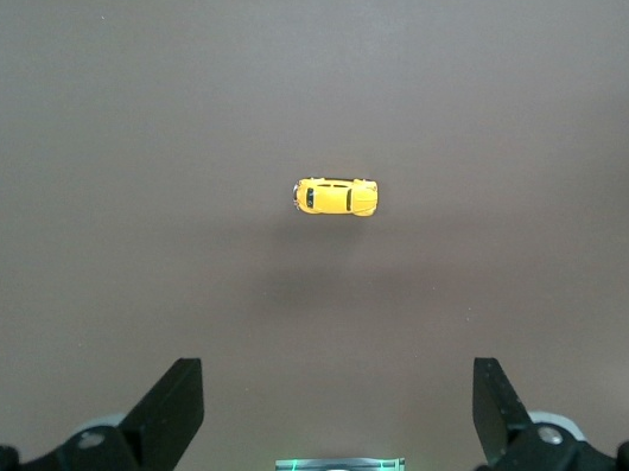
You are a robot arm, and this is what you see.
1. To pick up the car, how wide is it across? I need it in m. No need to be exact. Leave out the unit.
0.04
